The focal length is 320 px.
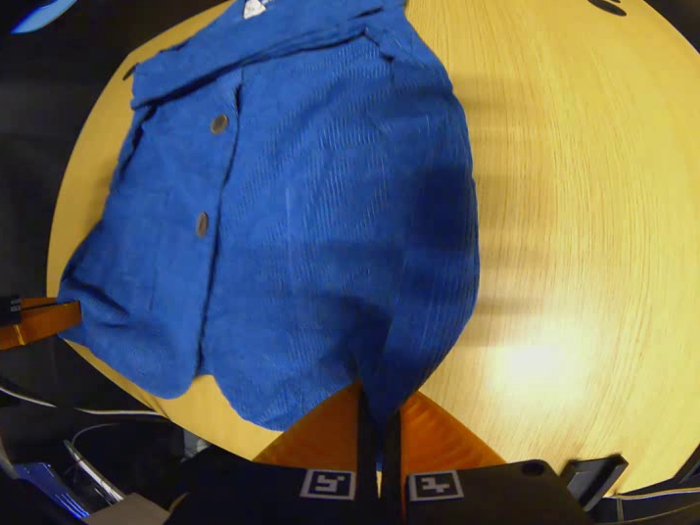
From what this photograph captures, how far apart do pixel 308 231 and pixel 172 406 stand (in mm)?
267

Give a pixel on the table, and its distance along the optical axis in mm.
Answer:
[626,200], 151 mm

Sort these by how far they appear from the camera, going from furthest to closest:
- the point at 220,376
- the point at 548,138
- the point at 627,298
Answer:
the point at 220,376, the point at 548,138, the point at 627,298

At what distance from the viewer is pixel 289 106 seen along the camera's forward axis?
0.796 feet

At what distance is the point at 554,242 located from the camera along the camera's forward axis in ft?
0.557

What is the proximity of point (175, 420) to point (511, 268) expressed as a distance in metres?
0.367

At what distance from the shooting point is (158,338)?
0.864 feet

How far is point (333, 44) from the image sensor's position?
9.29 inches

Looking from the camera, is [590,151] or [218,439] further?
[218,439]

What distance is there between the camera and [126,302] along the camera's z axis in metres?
0.296

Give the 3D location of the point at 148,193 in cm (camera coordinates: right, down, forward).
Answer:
(-23.1, -8.9, 29.7)

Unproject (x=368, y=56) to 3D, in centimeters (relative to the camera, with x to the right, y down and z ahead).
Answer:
(1.2, -20.6, 22.1)

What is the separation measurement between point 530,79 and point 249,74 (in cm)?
27.6

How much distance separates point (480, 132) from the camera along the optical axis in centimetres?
19.3

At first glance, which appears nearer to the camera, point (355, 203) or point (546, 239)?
point (546, 239)

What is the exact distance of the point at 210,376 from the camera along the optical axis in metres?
0.252

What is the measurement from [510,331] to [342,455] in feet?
0.467

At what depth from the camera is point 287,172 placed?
23.1 centimetres
